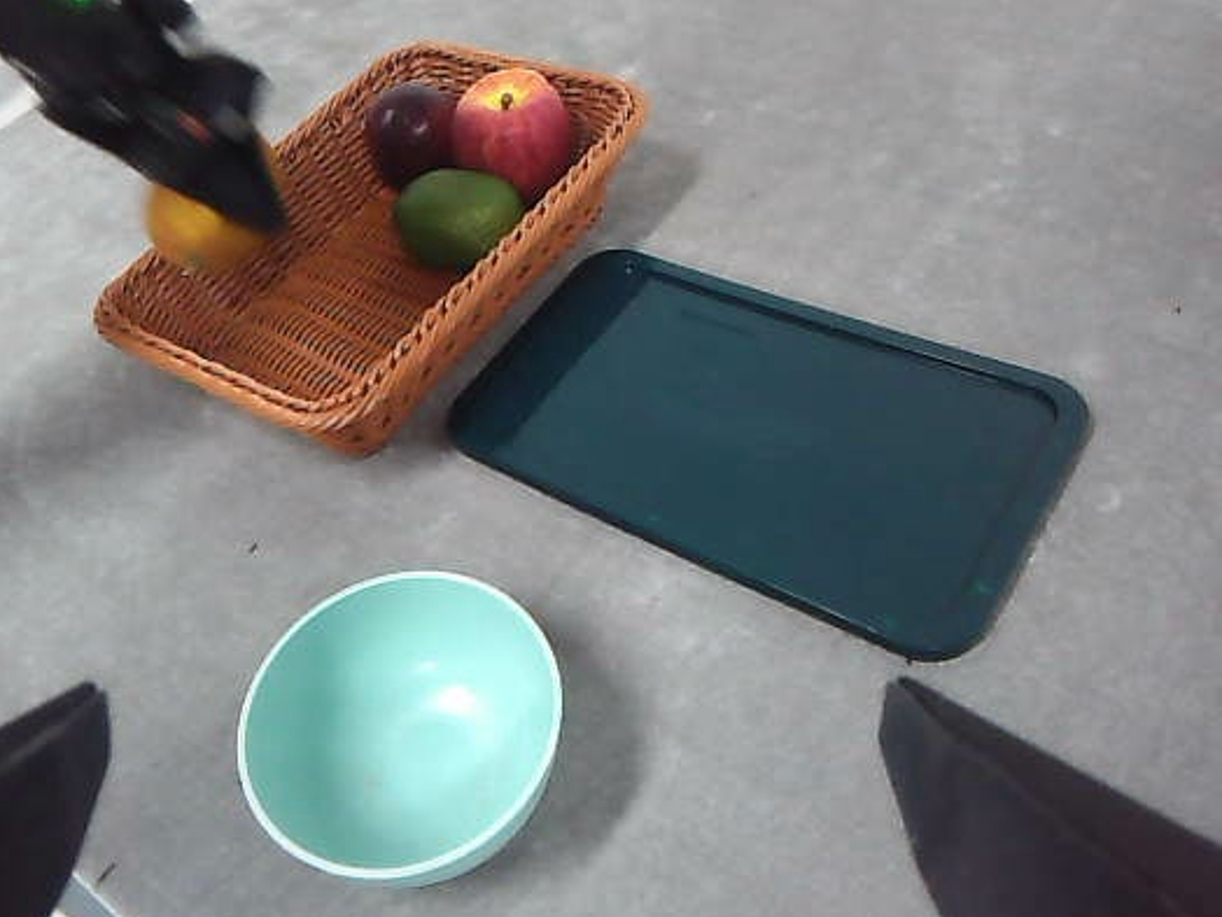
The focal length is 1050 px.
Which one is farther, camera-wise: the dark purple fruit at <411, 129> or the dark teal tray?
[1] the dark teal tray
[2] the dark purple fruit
2
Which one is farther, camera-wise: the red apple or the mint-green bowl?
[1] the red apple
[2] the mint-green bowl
1
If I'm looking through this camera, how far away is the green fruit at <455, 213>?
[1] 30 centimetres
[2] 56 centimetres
2
